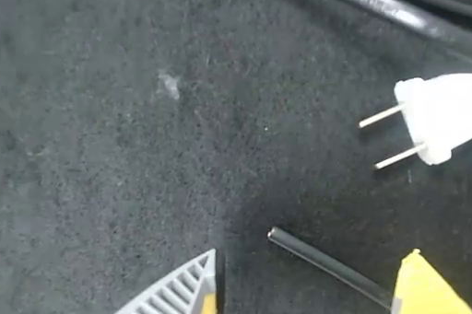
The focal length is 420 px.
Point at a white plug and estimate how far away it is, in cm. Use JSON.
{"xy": [447, 109], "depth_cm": 11.0}
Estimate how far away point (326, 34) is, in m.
0.12
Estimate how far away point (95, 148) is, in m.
0.13
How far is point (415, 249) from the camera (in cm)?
13.0
